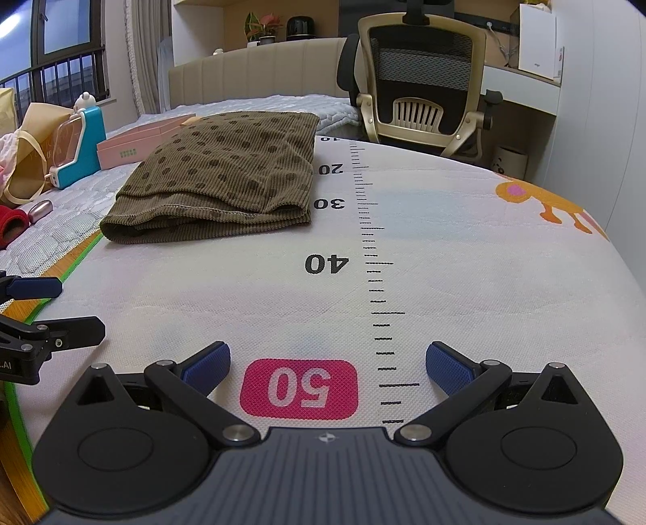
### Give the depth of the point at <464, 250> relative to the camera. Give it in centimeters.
22.0 cm

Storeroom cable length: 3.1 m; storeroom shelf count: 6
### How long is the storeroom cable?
The storeroom cable is 3.1 m long.

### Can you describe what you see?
A folded brown dotted garment lies on a white mat with printed measurement markings, with gripper jaws in front and a bed, an office chair and a desk behind.

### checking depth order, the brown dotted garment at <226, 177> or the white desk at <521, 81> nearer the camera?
The brown dotted garment

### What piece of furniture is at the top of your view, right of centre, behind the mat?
A mesh-backed office chair

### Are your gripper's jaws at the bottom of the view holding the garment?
No, they aren't.

